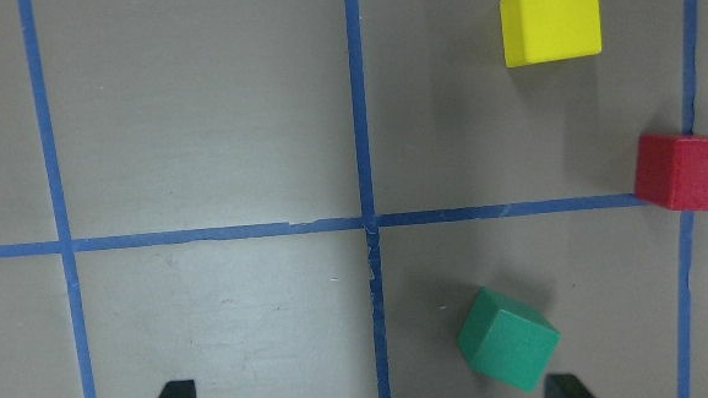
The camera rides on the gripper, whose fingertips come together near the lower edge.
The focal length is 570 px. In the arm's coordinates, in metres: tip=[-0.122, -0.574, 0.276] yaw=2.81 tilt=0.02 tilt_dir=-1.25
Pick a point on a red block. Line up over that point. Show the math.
Red block: pixel (674, 162)
Spot straight below the gripper: (346, 226)
Error right in the picture ≈ 0.220 m
Error up in the picture ≈ 0.048 m
Picture right, in the arm's axes = (cos(yaw), sin(yaw)) = (cos(2.81), sin(2.81)) = (-0.946, 0.326)
Picture up, in the arm's axes = (-sin(yaw), cos(yaw)) = (-0.326, -0.946)
Move = error right · picture right + error up · picture up = 0.220 · (-0.946, 0.326) + 0.048 · (-0.326, -0.946) = (-0.224, 0.026) m
New position = tip + move = (-0.122, -0.574) + (-0.224, 0.026) = (-0.346, -0.548) m
Length of the move = √((-0.224)² + 0.026²) = 0.226 m
Already lined up (within 0.02 m)? 0.226 ≥ 0.02, so no
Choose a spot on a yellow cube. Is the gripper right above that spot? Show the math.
Yellow cube: pixel (551, 23)
Spot straight below the gripper: (346, 226)
Error right in the picture ≈ 0.134 m
Error up in the picture ≈ 0.139 m
Picture right, in the arm's axes = (cos(yaw), sin(yaw)) = (cos(2.81), sin(2.81)) = (-0.946, 0.326)
Picture up, in the arm's axes = (-sin(yaw), cos(yaw)) = (-0.326, -0.946)
Move = error right · picture right + error up · picture up = 0.134 · (-0.946, 0.326) + 0.139 · (-0.326, -0.946) = (-0.172, -0.088) m
New position = tip + move = (-0.122, -0.574) + (-0.172, -0.088) = (-0.294, -0.662) m
Length of the move = √((-0.172)² + (-0.088)²) = 0.193 m
Lined up (within 0.02 m)? 0.193 ≥ 0.02, so no
